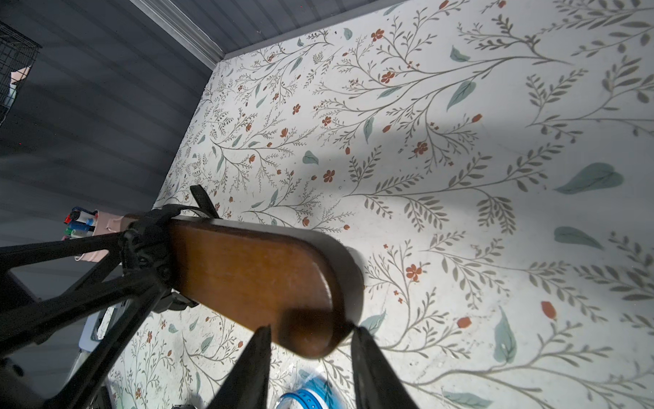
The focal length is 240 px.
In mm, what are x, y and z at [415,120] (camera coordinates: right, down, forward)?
(93, -83, 261)

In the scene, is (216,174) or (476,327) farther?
(216,174)

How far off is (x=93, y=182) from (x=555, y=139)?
806 mm

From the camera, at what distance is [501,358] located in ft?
0.566

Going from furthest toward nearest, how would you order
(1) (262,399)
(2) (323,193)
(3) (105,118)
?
(3) (105,118) > (2) (323,193) > (1) (262,399)

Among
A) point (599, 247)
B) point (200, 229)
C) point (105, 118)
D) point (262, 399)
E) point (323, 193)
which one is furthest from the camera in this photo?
point (105, 118)

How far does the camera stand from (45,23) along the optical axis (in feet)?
1.452

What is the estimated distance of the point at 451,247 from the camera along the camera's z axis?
208 mm

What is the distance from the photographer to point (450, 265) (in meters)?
0.205

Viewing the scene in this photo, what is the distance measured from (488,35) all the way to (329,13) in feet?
0.937

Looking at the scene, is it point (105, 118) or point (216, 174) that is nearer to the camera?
point (216, 174)

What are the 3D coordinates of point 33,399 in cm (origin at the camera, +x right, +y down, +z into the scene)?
(-11.3, 7.1, 8.7)

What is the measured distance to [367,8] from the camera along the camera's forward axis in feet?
1.169

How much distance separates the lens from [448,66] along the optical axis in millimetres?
258

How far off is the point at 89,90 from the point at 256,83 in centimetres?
39.1

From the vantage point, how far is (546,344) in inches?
6.45

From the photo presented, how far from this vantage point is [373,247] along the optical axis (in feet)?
0.802

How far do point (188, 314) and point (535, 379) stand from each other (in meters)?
0.419

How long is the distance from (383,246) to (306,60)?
12.69 inches

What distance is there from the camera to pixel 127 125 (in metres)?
0.570

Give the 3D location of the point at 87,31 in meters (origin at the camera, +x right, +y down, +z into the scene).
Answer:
(-0.520, -0.350, 0.488)

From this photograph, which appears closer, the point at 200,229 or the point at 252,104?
the point at 200,229

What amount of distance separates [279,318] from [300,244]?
0.032m
